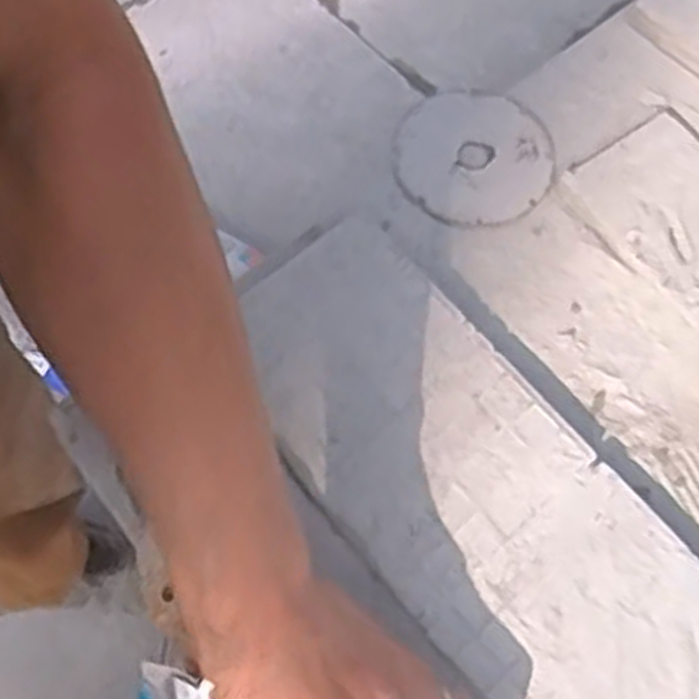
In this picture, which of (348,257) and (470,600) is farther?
(348,257)

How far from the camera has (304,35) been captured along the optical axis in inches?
60.43

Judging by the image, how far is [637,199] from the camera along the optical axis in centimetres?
58.0

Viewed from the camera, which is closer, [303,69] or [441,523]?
[441,523]

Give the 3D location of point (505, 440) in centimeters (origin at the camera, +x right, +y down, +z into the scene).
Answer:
(8.7, 4.9, 52.4)

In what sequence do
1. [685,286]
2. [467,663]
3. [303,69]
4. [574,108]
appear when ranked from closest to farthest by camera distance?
[467,663], [685,286], [574,108], [303,69]

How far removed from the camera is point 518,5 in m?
1.538

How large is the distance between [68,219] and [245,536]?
0.453ft

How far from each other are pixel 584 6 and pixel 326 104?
18.71 inches

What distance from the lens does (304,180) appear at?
146.3cm

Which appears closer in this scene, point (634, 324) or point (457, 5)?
point (634, 324)

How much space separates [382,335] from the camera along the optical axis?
54.5 centimetres

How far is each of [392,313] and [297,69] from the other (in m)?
1.057

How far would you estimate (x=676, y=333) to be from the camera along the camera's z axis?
556mm

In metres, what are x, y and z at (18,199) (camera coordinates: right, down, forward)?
(-0.116, -0.053, 0.334)

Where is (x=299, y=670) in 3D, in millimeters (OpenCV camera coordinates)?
(-19, 126, 399)

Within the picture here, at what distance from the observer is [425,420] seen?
0.530 meters

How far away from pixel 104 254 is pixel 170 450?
77mm

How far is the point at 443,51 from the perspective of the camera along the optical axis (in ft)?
5.064

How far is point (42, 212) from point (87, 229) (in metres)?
0.016

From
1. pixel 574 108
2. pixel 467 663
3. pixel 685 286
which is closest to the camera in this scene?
pixel 467 663

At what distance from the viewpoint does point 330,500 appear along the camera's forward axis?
20.30 inches

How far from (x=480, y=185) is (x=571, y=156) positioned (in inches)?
2.59
